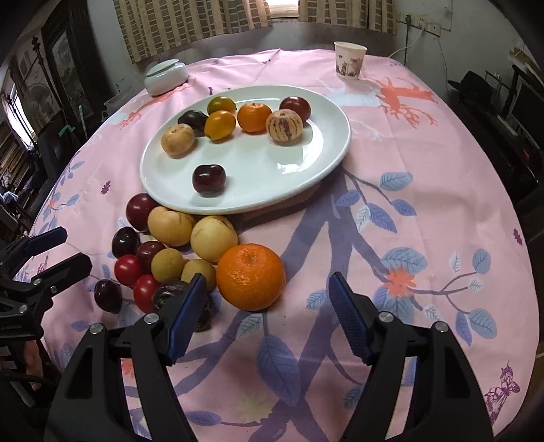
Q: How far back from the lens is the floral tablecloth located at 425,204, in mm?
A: It's 168 millimetres away.
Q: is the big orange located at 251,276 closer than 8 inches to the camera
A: Yes.
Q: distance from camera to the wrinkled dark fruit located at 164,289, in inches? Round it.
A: Close to 5 inches.
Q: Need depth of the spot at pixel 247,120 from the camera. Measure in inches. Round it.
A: It's roughly 9 inches from the lens.
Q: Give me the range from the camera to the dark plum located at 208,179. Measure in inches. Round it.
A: Estimated at 7 inches.
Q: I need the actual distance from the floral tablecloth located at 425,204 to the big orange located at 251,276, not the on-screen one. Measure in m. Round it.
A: Straight line: 0.18 metres.
